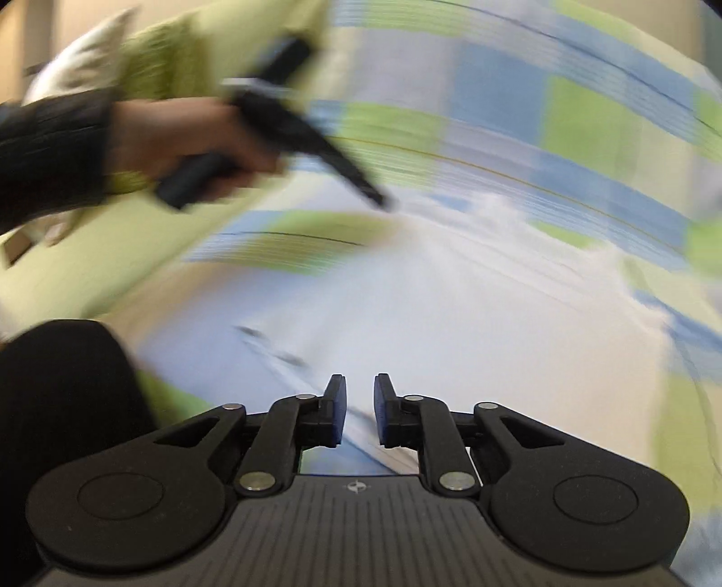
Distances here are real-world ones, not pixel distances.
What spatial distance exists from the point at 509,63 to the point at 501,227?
0.928 feet

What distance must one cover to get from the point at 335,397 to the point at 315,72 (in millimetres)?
591

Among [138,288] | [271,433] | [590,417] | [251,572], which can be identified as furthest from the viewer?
[138,288]

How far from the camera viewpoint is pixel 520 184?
1.523ft

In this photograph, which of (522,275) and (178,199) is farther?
(522,275)

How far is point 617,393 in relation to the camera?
19.6 centimetres

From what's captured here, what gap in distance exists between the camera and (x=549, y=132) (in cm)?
41.8

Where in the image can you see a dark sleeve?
(45, 149)

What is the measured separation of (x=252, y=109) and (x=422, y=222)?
25.5 cm

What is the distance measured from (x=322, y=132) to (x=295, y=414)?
21.0cm

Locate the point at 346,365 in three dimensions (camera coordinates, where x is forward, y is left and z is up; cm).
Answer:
(21.8, 0.7, -4.1)

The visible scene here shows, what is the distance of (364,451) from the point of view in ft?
0.605

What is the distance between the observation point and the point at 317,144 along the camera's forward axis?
0.747 feet

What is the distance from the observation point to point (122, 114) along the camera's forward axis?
17.3 cm

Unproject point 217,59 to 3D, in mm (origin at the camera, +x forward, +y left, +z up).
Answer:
(543, 314, 545)

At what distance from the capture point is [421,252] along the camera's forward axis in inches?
13.57

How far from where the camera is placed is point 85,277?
31.9 centimetres

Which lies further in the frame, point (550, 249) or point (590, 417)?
point (550, 249)
